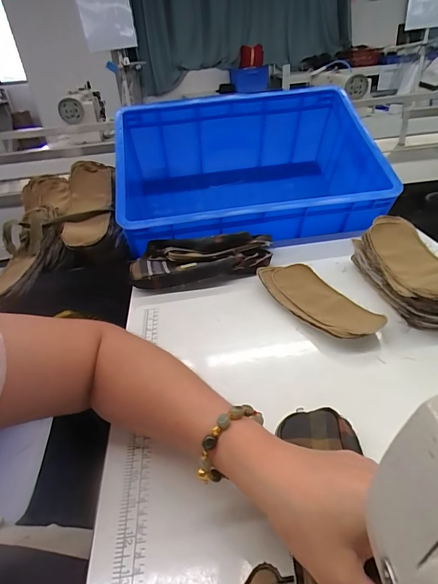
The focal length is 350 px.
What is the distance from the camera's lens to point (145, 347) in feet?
1.138

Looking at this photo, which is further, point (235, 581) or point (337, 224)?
point (337, 224)

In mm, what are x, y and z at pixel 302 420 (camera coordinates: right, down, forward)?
(78, 120, 333)

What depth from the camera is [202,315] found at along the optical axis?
1.691ft

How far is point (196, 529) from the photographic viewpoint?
280 millimetres

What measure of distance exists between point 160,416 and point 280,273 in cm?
32.5

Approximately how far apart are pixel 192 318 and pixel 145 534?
28.2cm

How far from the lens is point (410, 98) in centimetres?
138.0

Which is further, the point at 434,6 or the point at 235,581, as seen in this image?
the point at 434,6

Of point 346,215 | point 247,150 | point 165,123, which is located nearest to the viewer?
point 346,215

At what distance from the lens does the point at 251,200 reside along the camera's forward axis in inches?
36.70

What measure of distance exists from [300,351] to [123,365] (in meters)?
0.226

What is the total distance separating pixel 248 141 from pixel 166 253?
0.443 meters

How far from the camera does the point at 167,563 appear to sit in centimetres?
26.2

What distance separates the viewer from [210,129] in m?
0.835

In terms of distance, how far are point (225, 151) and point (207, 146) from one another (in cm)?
4.5

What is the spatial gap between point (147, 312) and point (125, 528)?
0.291 metres

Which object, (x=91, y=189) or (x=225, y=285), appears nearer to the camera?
(x=225, y=285)

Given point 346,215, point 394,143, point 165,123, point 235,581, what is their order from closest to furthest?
point 235,581 → point 346,215 → point 165,123 → point 394,143

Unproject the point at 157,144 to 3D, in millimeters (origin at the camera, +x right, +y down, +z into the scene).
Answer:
(-148, -353, 849)

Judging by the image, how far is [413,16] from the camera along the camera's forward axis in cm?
187.6

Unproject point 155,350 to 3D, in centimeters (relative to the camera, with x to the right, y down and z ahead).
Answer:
(-6.2, 5.7, 34.7)

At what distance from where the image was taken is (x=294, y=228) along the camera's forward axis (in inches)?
26.59
